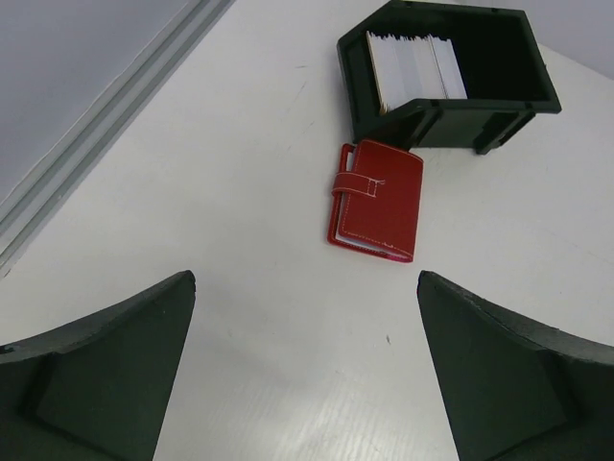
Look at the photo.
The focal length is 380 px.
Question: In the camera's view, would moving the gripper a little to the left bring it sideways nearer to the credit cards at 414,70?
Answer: No

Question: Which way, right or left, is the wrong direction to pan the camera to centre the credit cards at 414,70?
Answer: Left

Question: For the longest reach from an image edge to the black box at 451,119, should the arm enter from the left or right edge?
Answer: Left

